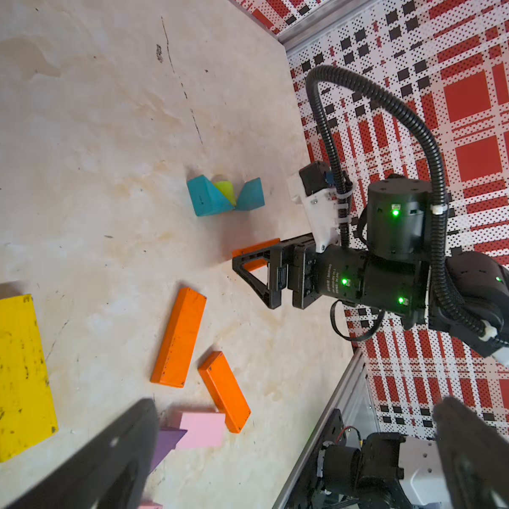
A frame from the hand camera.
Tell me if the orange block at (170, 372) is further right than the fingers.
=> no
Along the approach direction, how far must the gripper still advance to reach the yellow block at (1, 322)? No need to be exact.
=> approximately 76 millimeters
Can you confirm the yellow block at (1, 322) lies to the right of the end effector?
=> no
find the forward offset of the orange block at (170, 372) from the fingertips along the gripper's axis
No need to be exact.
=> approximately 129 millimeters
